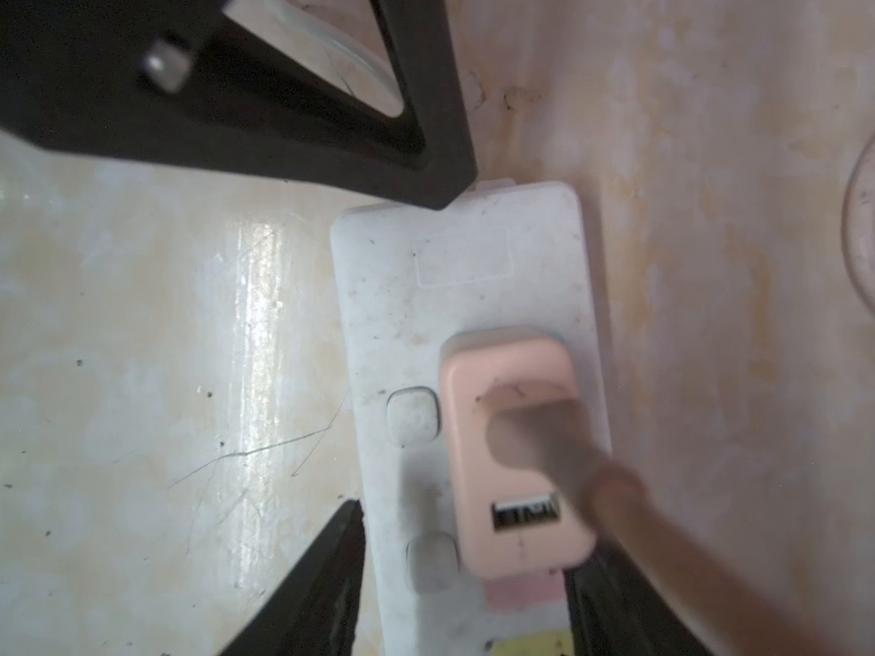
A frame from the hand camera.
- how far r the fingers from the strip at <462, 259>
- I'd put it at 6.5 cm.
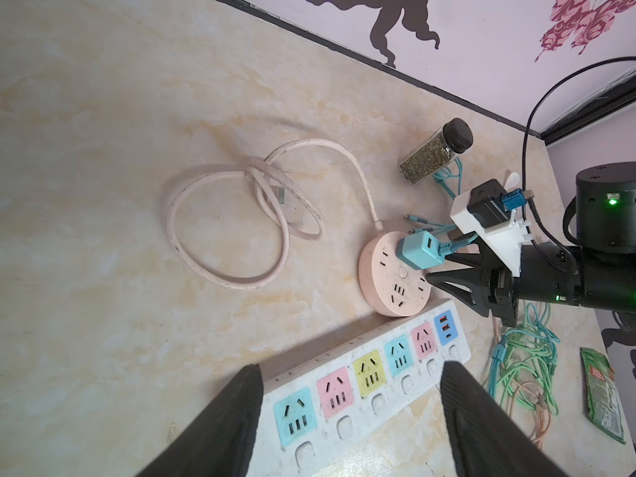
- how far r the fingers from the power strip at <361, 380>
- I'd put it at 20.7 cm.
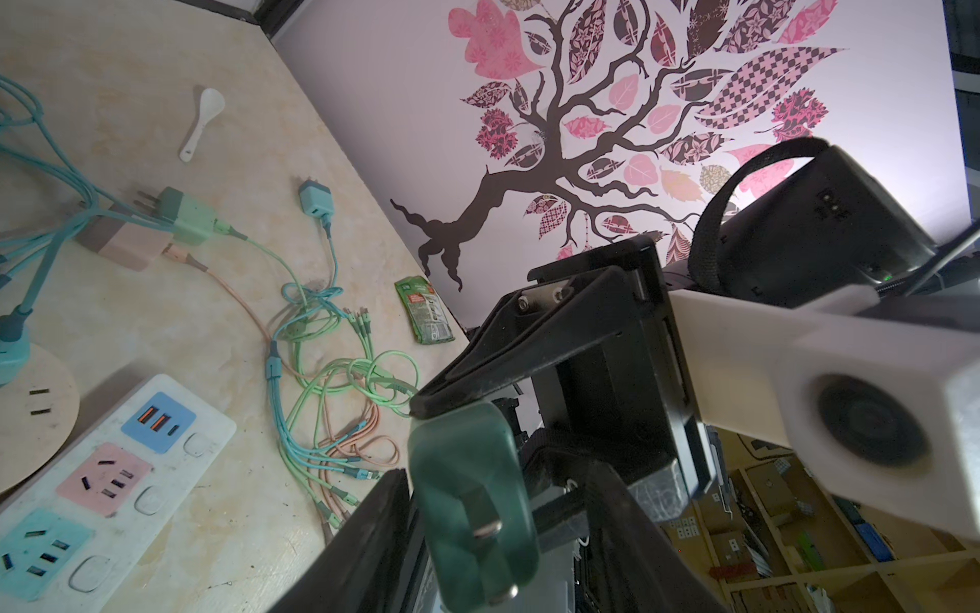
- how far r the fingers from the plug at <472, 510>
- I'd put it at 1.4 cm.
